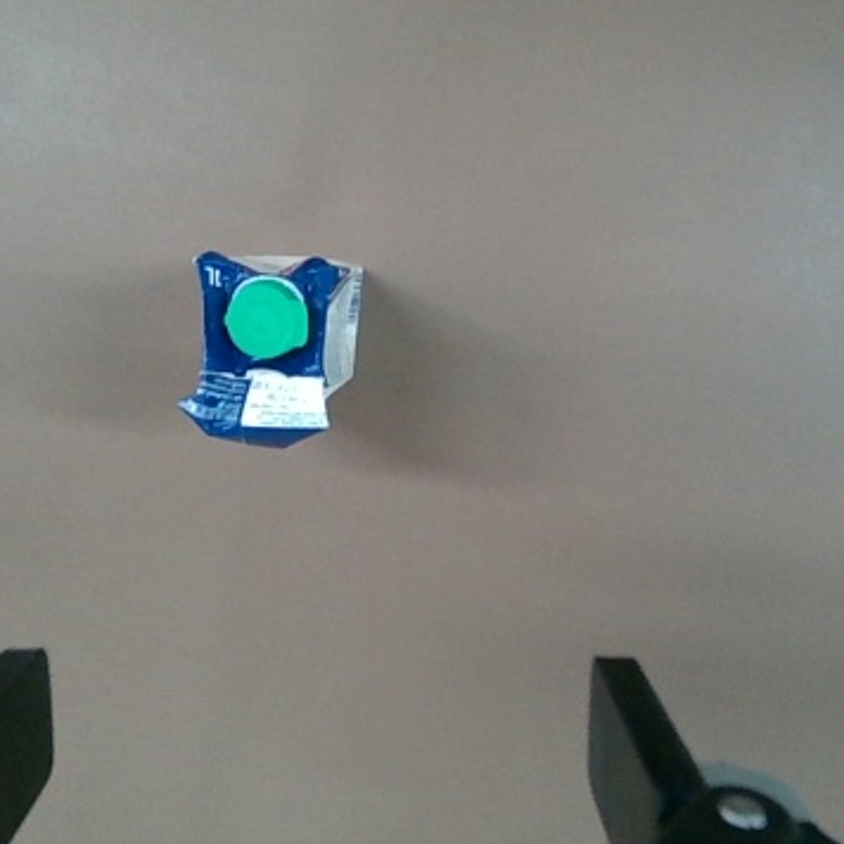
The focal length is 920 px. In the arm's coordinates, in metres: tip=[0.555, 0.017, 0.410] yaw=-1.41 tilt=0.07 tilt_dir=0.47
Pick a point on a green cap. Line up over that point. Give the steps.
Green cap: pixel (266, 316)
Spot straight below the gripper: (380, 406)
Gap right in the picture ≈ -0.042 m
Gap up in the picture ≈ 0.060 m
Picture right, in the arm's axes = (cos(yaw), sin(yaw)) = (cos(-1.41), sin(-1.41)) = (0.160, -0.987)
Picture up, in the arm's axes = (-sin(yaw), cos(yaw)) = (0.987, 0.160)
Move = gap right × picture right + gap up × picture up = -0.042 × (0.160, -0.987) + 0.060 × (0.987, 0.160) = (0.052, 0.051) m
Goal = tip + move = (0.555, 0.017) + (0.052, 0.051) = (0.607, 0.068) m
Distance to move = √(0.052² + 0.051²) = 0.073 m
Lined up already (within 0.02 m)? 0.073 ≥ 0.02, so no
